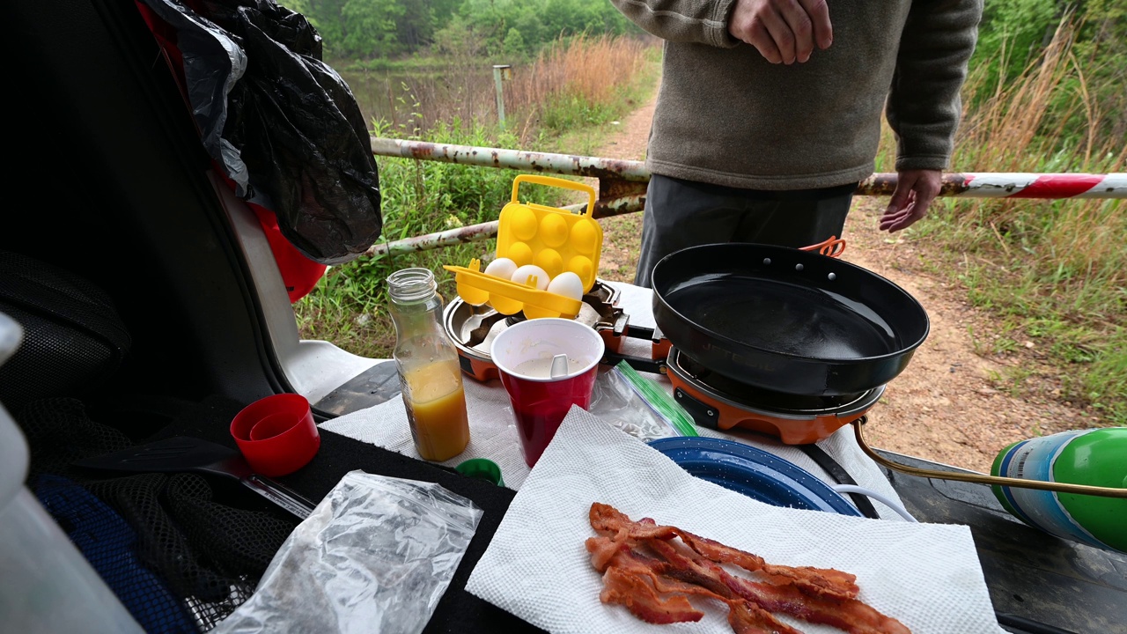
Query: What's the distance from my viewpoint to the blue enamel plate, in inches? Reply in plain English.
Result: The camera is 17.4 inches from the blue enamel plate.
Query: Which object, the yellow egg carton or the black spatula, has more distance to the camera? Reply in plain English.
Result: My answer is the yellow egg carton.
Query: Of the two, the clear plastic bottle and the gray trousers, which is closest to the camera? Reply in plain English.
Result: Looks like the clear plastic bottle.
Query: How far is the yellow egg carton at (x=539, y=249) from the black spatula at (x=200, y=462), in inches? Reply in plain English.
Result: About 14.6 inches apart.
Query: What is the Euclidean distance between the gray trousers at (x=733, y=217) and the black frying pan at (x=785, y=317), in inches? Reply in plain English.
Result: That's roughly 11.6 inches.
Query: Tell me the distance from the camera to the spot at (x=298, y=135). (Unit: inches) Reply in plain English.
Result: It's 21.8 inches away.
Query: please estimate depth for the black frying pan
(Unit: inches) Reply in plain English.
Result: It's 21.3 inches away.
Query: For the spot at (x=422, y=410) and the spot at (x=364, y=540), which is farther from the camera? Reply in plain English.
Result: The spot at (x=422, y=410) lies farther out.
